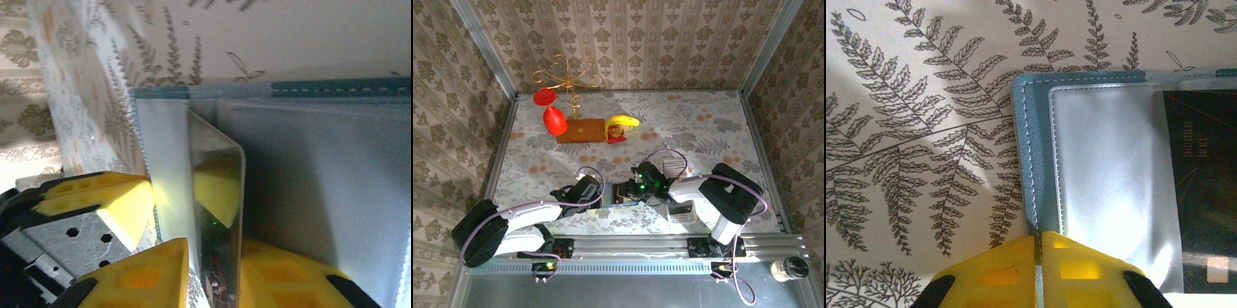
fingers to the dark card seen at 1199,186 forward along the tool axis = 2.2 cm.
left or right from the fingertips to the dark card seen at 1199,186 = Right.
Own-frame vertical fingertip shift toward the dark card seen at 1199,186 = Up.
